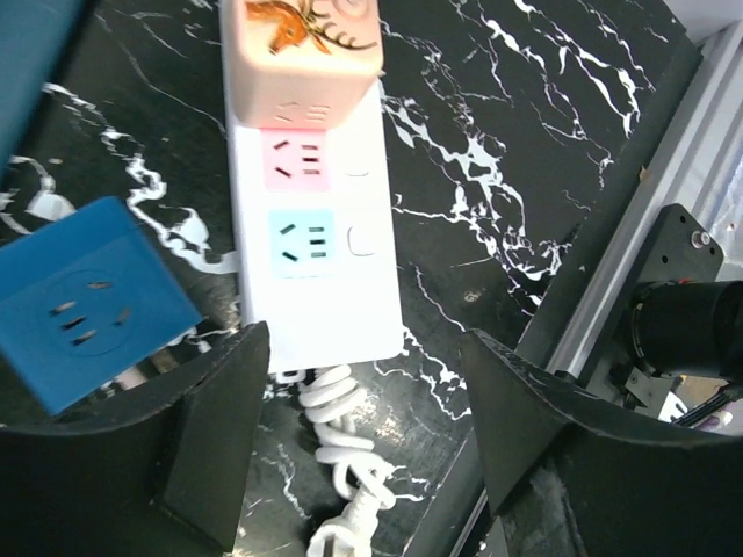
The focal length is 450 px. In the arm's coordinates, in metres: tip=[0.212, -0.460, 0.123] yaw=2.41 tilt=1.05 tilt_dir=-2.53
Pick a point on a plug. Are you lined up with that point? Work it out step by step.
Plug: pixel (305, 58)
Spot straight below the gripper: (312, 343)
Offset right in the image: about -0.021 m
Offset up in the image: about 0.104 m
Image right, in the arm's axes = (cos(yaw), sin(yaw)) = (cos(2.41), sin(2.41)) = (-0.744, 0.668)
Image up, in the arm's axes = (-sin(yaw), cos(yaw)) = (-0.668, -0.744)
Move = offset right * image right + offset up * image up = -0.021 * (-0.744, 0.668) + 0.104 * (-0.668, -0.744) = (-0.054, -0.091) m
Goal = tip + move = (0.212, -0.460) + (-0.054, -0.091) = (0.158, -0.551) m
Distance to move = sqrt((-0.054)^2 + (-0.091)^2) = 0.106 m
Lined up (within 0.02 m)? 0.106 >= 0.02, so no
